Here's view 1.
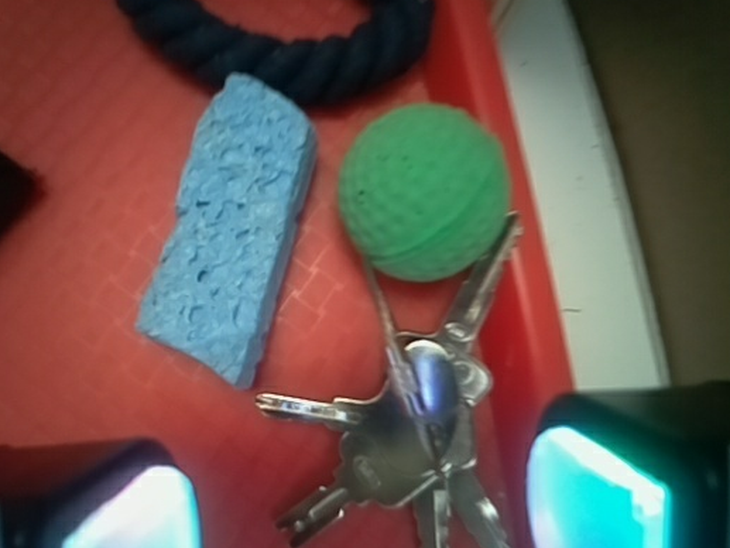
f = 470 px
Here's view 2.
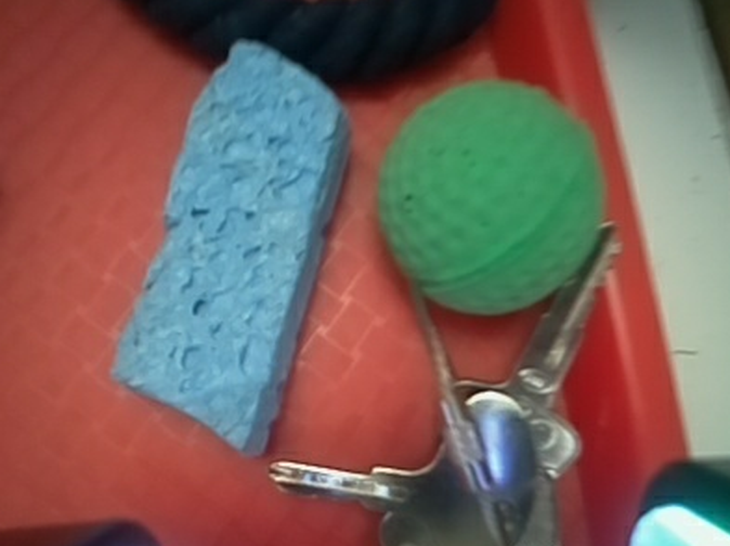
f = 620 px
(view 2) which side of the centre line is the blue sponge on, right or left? Left.
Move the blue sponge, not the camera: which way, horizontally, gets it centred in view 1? Right.
